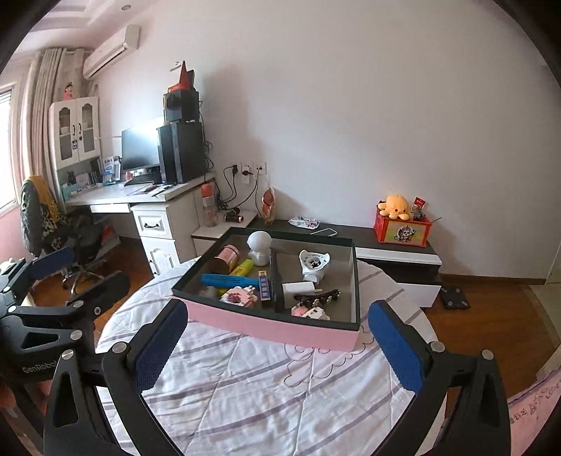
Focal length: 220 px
Q1. How far is the pink block toy @ (240, 295) away from the white plug adapter @ (314, 263), in centimetres? Round it. Format: JSON
A1. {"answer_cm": 15}

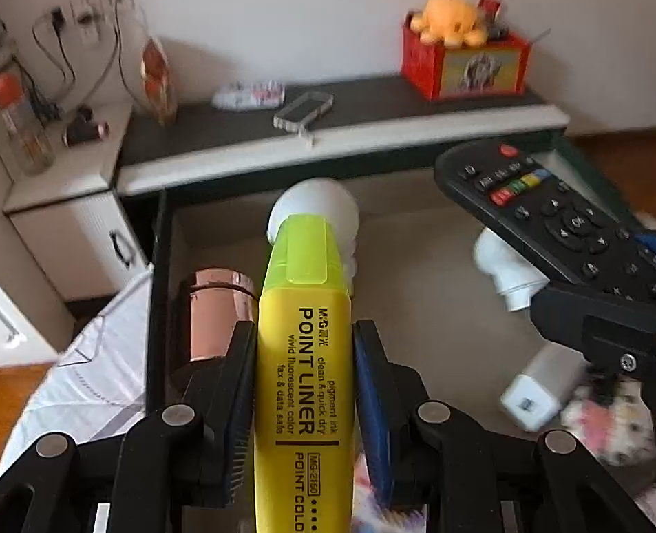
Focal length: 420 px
Q2. How far is the table @ (84, 378) away from the green-rimmed tray @ (156, 323), in centimetres? Round it. Format: JSON
A2. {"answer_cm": 8}

